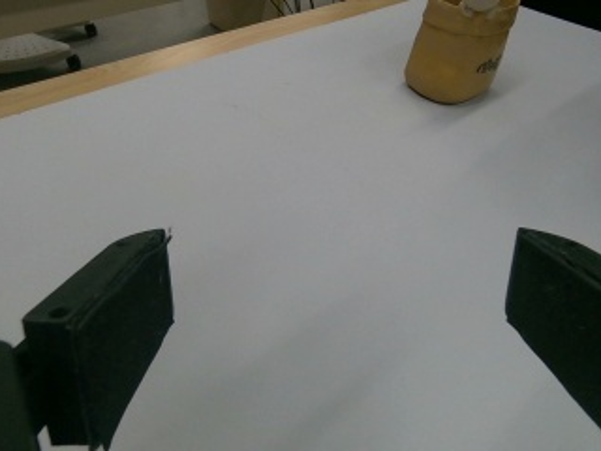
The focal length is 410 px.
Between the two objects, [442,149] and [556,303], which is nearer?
[556,303]

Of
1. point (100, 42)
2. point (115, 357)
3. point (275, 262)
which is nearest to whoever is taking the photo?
point (115, 357)

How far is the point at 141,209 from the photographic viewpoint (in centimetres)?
26.2

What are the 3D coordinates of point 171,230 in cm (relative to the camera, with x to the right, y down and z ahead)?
(-7.9, 0.3, 24.9)

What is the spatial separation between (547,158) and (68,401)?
341 millimetres

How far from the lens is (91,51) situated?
5.744ft

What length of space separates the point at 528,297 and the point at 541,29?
530 millimetres

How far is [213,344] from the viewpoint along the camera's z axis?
0.649ft

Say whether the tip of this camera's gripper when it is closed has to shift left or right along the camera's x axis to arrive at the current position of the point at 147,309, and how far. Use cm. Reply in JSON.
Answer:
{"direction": "left", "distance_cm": 4.0}

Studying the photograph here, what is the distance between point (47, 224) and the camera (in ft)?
0.822

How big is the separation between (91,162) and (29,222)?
0.063m

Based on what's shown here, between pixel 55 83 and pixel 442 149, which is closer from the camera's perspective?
pixel 442 149

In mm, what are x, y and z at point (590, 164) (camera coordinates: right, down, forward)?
(218, -46, 305)

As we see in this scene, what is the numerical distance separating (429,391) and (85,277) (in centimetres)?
16.1

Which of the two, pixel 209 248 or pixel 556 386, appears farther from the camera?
pixel 209 248

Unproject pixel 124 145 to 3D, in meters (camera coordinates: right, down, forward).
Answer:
(-0.134, -0.061, 0.309)

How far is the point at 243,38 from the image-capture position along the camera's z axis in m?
0.494

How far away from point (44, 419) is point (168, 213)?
20.5 cm

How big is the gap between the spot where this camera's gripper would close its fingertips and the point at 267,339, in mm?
103

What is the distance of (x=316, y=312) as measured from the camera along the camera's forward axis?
21.1cm

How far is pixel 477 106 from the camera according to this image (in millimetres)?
359

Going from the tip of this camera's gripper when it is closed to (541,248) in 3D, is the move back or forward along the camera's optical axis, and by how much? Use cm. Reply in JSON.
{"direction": "back", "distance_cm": 2.8}

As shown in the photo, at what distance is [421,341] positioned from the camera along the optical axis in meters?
0.202

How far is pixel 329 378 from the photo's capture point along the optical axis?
0.615 feet

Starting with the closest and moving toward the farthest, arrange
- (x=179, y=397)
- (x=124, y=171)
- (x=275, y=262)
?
(x=179, y=397)
(x=275, y=262)
(x=124, y=171)

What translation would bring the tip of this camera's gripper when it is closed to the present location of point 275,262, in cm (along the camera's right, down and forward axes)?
(-2.3, 1.3, 12.1)

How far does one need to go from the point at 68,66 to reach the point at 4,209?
1.690 metres
